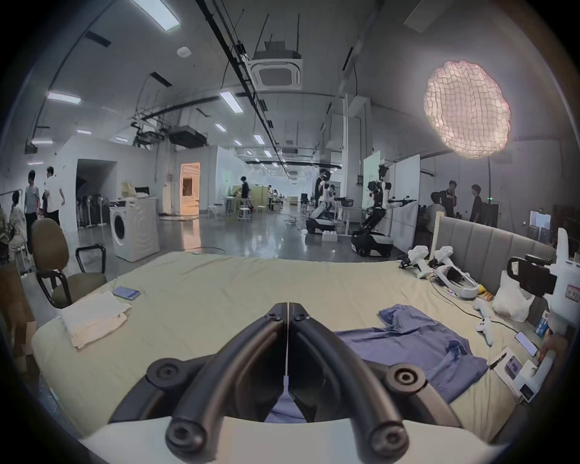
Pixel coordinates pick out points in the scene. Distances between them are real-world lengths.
straight-line distance point [218, 307] to point [385, 201] - 264 cm
point [239, 288] → point [385, 221] length - 374 cm
proximity winner point [252, 235] vs point [385, 201] - point [385, 201]
true distance point [315, 232] to point [322, 95] - 492 cm
point [322, 95] observed depth - 474 cm
measured depth of point [385, 221] - 352 cm
